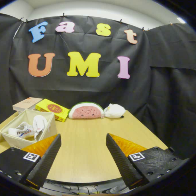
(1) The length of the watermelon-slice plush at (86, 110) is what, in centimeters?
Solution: Approximately 27.2 centimeters.
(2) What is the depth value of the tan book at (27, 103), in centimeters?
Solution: Approximately 65.8 centimeters.
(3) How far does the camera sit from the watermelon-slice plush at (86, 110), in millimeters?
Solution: Approximately 717 millimeters.
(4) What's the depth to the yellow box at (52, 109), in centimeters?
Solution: Approximately 70.2 centimeters.
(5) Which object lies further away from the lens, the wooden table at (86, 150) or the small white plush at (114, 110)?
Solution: The small white plush.
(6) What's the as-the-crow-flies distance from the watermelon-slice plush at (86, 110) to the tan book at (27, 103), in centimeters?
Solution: Approximately 50.4 centimeters.
